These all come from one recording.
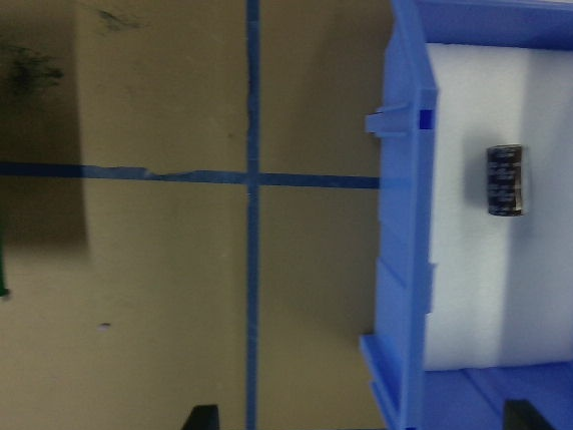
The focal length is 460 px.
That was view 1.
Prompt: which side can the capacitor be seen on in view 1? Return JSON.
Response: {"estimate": "right"}

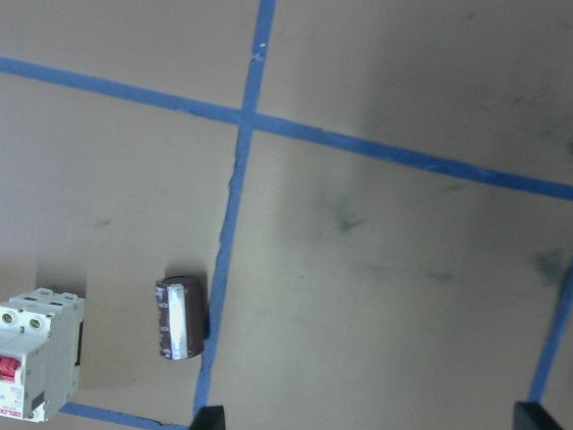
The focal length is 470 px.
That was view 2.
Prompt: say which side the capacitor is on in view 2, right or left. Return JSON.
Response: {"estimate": "left"}

